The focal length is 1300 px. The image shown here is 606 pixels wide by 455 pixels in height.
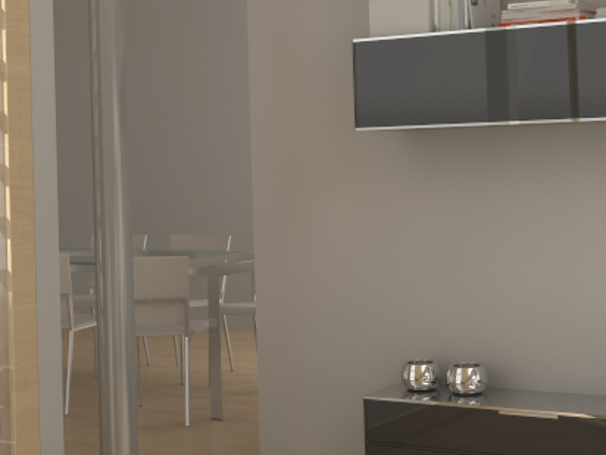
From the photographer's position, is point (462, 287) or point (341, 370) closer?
point (462, 287)

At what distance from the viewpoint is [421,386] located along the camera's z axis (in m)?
4.46

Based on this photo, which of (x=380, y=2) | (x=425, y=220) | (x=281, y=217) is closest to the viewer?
(x=380, y=2)

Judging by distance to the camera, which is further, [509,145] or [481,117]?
[509,145]

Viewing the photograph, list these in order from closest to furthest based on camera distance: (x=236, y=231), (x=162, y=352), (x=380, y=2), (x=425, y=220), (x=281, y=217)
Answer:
1. (x=380, y=2)
2. (x=425, y=220)
3. (x=281, y=217)
4. (x=162, y=352)
5. (x=236, y=231)

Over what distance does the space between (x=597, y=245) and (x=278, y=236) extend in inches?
49.8

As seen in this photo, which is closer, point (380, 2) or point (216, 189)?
point (380, 2)

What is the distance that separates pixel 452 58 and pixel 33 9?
4.36 ft

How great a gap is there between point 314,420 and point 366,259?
25.5 inches

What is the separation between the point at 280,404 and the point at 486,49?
1660 mm

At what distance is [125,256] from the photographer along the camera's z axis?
4250 mm

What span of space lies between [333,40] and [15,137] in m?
1.36

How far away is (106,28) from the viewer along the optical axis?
419 cm

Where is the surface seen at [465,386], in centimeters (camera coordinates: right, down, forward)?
(54, 52, 436)

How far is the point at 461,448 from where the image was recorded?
4.25m

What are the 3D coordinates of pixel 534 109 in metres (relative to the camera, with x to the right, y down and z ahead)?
(0.72, -0.37, 4.03)

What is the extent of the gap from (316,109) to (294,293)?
70cm

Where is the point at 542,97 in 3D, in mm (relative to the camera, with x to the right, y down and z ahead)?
(743, -401, 4014)

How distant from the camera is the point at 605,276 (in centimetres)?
426

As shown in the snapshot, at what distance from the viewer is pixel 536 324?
4.40m

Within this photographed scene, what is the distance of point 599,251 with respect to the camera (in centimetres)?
426

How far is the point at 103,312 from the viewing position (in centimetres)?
424

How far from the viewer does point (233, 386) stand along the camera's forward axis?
7379 mm
